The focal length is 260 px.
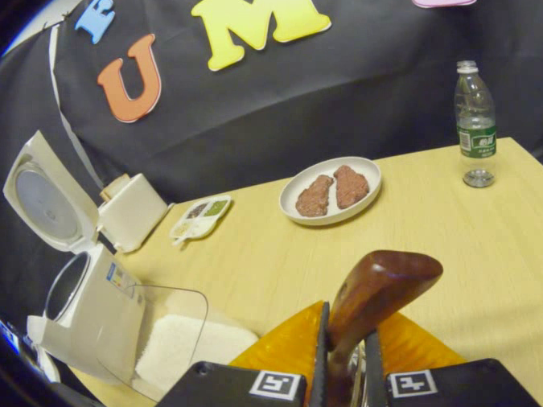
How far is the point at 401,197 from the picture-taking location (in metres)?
0.38

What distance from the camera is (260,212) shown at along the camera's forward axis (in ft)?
1.77

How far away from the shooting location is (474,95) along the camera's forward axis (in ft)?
0.79

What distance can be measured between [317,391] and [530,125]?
0.80 metres

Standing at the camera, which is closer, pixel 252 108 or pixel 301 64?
pixel 301 64

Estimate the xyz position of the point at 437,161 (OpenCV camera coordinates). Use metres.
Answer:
(0.310, -0.094, 0.415)

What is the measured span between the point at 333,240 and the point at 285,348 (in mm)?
289

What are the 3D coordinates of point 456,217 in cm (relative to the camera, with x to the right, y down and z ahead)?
(24.9, 2.3, 28.7)

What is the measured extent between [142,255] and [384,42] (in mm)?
852

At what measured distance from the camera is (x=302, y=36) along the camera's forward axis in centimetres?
50.9

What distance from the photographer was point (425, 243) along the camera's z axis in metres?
0.28

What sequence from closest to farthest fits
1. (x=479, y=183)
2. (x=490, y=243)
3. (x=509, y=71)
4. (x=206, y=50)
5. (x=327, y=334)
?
(x=327, y=334) < (x=490, y=243) < (x=479, y=183) < (x=509, y=71) < (x=206, y=50)

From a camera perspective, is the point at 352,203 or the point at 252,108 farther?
the point at 252,108

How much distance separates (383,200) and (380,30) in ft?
1.50

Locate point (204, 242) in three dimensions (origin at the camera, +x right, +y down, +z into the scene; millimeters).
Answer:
(-146, 92, 540)

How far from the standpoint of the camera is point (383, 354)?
0.08 metres

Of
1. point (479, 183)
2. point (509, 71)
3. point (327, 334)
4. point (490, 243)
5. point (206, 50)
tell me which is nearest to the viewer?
point (327, 334)

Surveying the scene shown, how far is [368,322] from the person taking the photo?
84mm

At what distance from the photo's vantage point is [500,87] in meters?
0.39

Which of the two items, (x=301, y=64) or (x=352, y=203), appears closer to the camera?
(x=352, y=203)

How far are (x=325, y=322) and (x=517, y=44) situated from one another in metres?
0.78

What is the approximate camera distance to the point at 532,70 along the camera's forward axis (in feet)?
1.00

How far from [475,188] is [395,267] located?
0.37 metres
